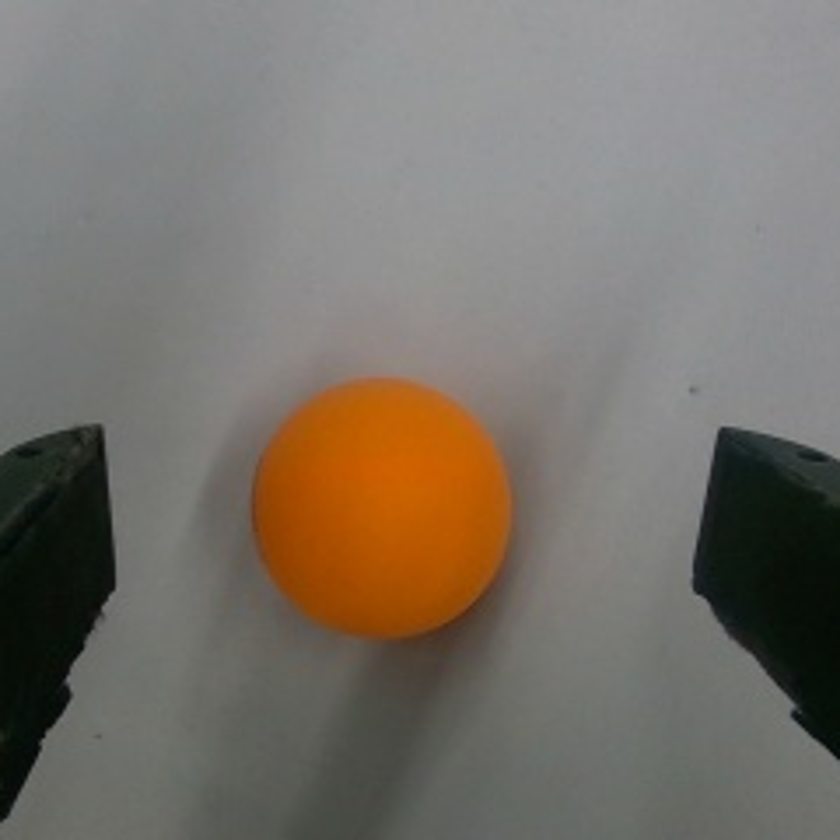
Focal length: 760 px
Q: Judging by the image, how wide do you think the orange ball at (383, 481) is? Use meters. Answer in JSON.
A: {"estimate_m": 0.038}
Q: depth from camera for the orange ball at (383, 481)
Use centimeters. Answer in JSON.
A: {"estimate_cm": 10.6}
